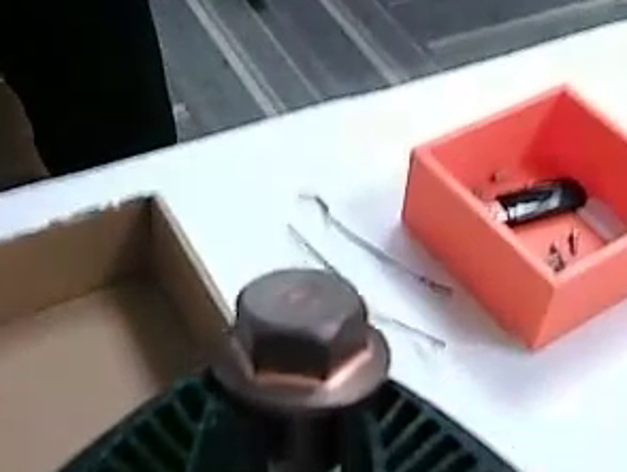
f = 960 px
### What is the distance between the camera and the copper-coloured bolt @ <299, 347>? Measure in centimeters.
around 12.0 cm

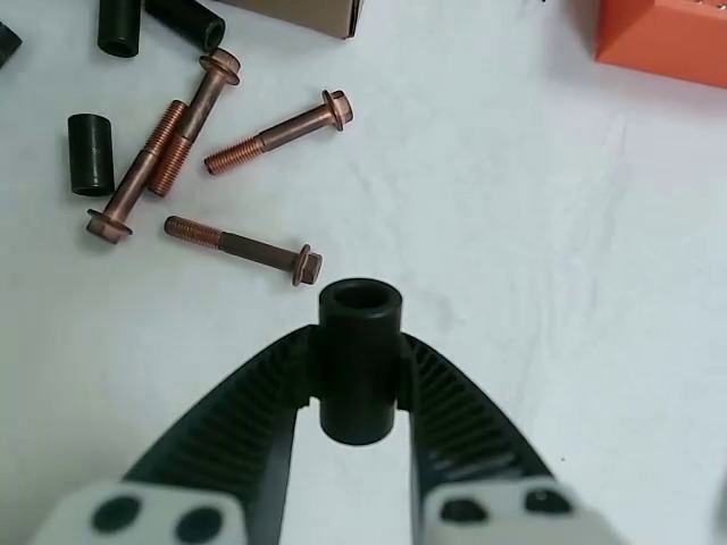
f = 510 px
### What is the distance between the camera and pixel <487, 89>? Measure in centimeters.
around 26.6 cm

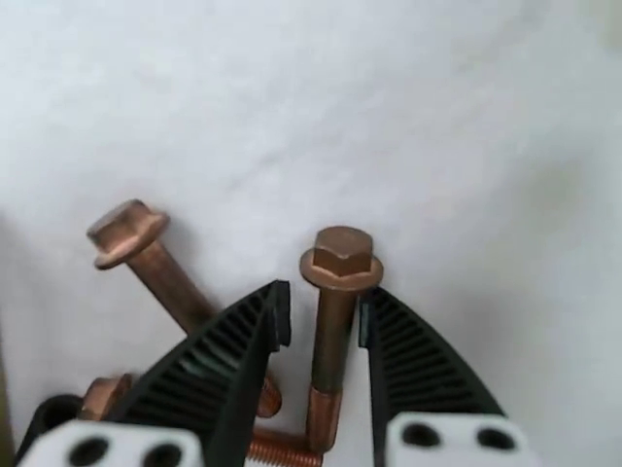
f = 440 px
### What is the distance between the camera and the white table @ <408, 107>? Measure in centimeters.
around 10.0 cm

